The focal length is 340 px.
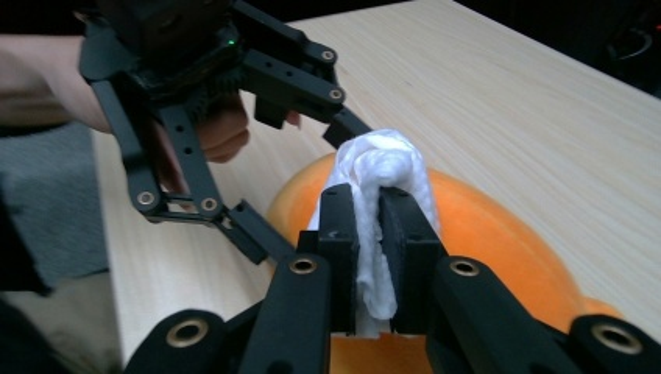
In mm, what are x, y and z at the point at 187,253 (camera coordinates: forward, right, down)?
(245, -103, 48)

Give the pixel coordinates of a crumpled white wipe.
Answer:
[382, 167]

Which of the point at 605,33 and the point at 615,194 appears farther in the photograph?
the point at 605,33

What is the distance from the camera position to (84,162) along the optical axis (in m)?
1.252

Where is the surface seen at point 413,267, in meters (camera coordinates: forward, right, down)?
(0.072, 0.018, 0.017)

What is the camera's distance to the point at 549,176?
0.312 meters

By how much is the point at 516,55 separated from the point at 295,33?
435 millimetres

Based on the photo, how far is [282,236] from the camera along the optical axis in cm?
12.7

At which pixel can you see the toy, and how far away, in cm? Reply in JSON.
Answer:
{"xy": [484, 234], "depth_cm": 11.0}

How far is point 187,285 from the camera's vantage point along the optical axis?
0.228 m

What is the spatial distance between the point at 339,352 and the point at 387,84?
0.366m

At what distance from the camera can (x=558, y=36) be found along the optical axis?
138.9cm

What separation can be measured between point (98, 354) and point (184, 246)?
0.409 ft

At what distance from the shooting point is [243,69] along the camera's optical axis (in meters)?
0.154

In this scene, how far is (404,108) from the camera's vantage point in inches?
14.89

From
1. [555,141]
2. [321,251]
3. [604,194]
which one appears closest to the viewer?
[321,251]

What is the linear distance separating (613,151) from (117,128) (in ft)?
1.386

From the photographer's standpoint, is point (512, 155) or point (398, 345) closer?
point (398, 345)

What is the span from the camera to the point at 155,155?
0.473ft
